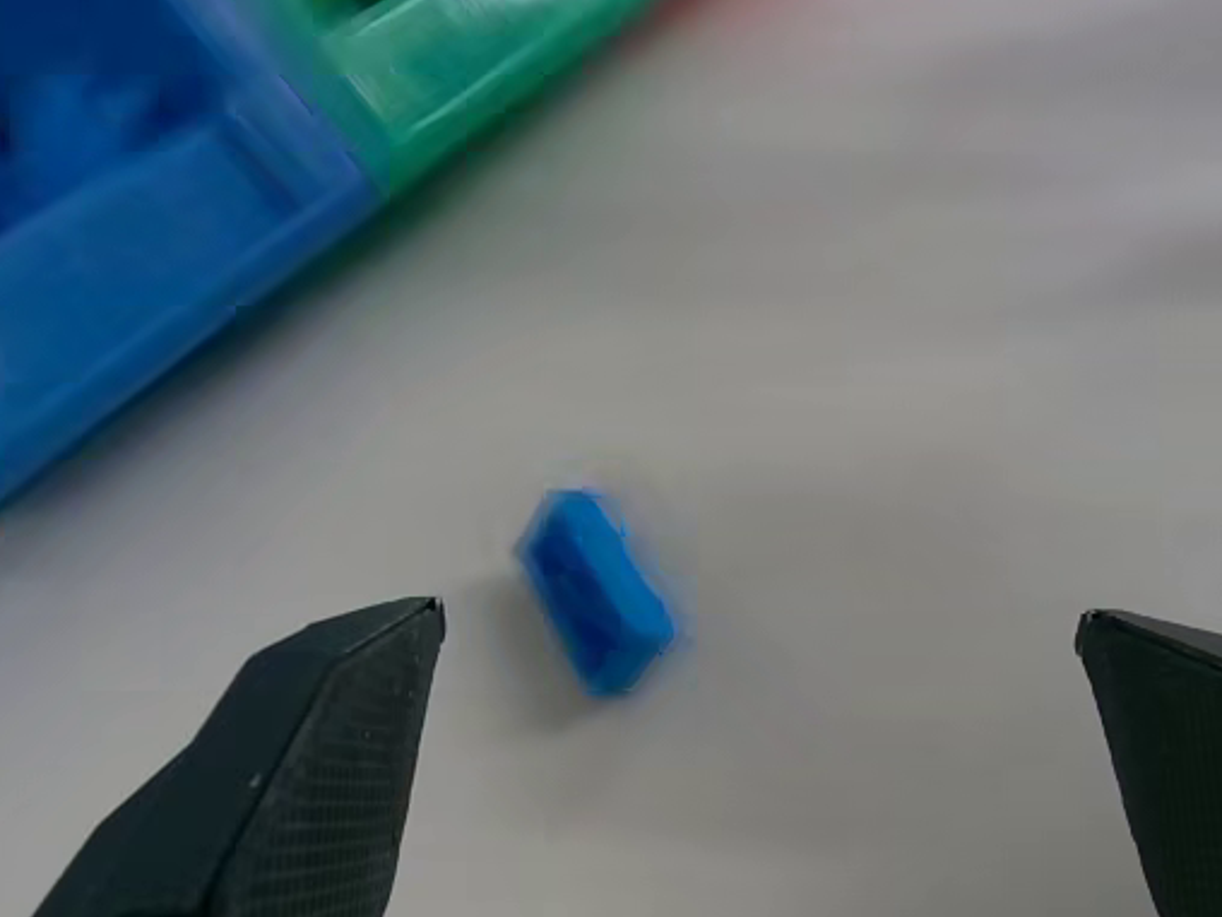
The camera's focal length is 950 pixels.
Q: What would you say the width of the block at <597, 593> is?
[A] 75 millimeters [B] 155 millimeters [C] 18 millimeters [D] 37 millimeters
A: [C]
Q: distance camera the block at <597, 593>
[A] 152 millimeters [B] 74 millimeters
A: [A]
